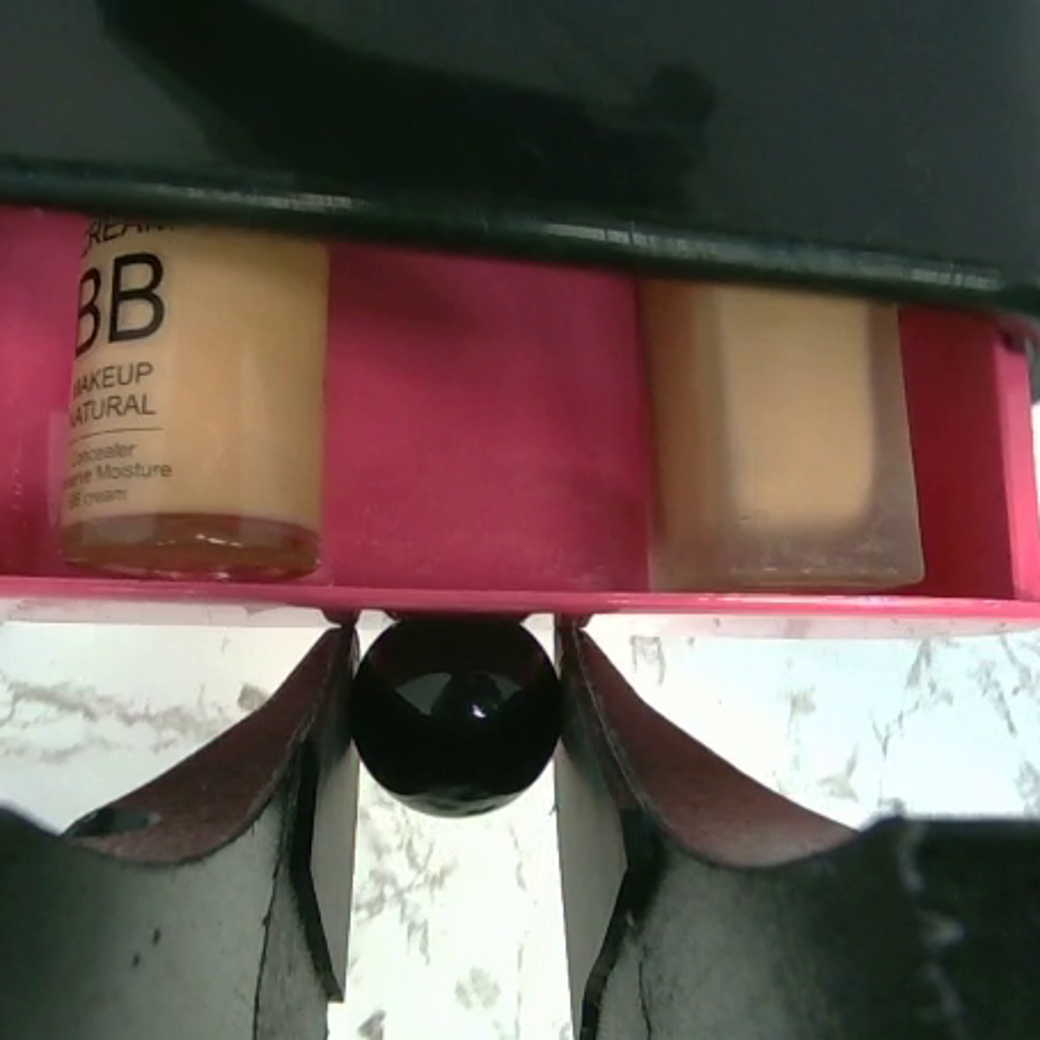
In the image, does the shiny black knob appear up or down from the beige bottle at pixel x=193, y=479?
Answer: down
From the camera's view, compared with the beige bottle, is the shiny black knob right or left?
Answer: right
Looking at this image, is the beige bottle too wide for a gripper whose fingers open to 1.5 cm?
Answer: Yes.
